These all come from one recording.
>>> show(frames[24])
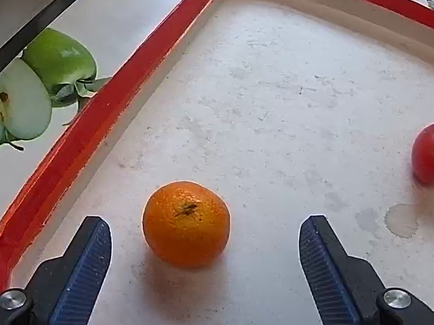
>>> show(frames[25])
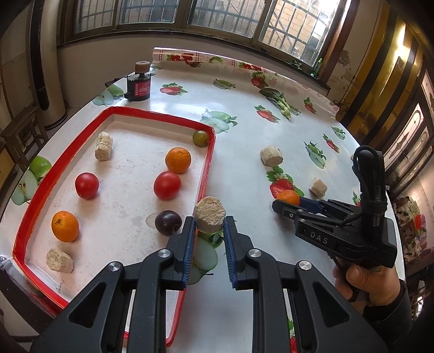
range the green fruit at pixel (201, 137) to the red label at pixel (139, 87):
20.3 centimetres
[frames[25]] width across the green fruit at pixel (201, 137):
2.7 centimetres
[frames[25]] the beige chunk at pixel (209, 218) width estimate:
2.3 centimetres
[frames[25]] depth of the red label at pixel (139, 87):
30.9 centimetres
